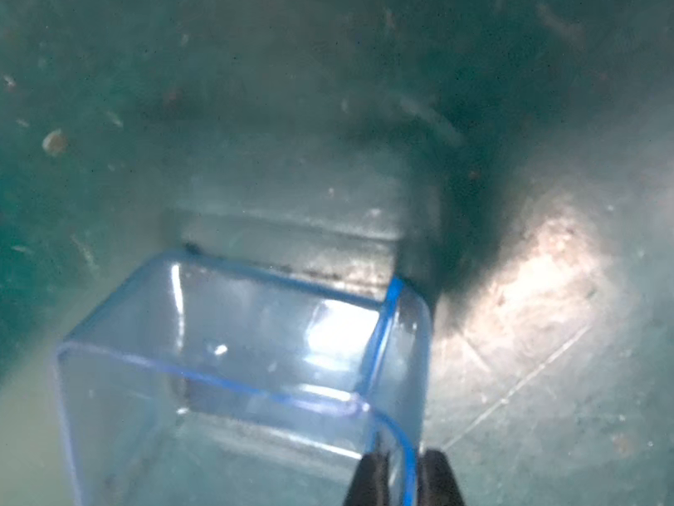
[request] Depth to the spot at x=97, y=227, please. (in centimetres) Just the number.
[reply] 11.7
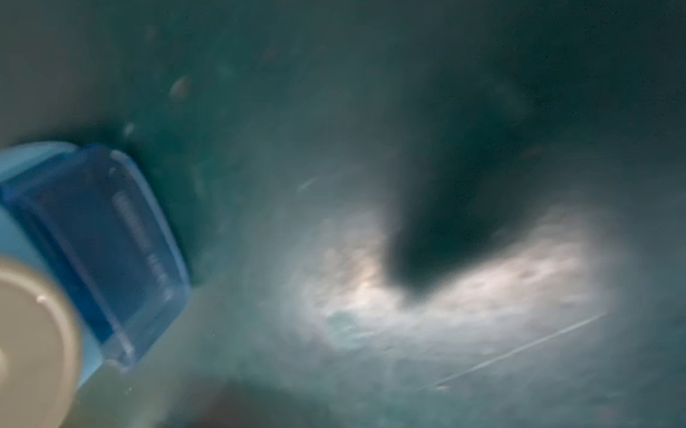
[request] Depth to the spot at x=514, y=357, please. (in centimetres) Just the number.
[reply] 10.1
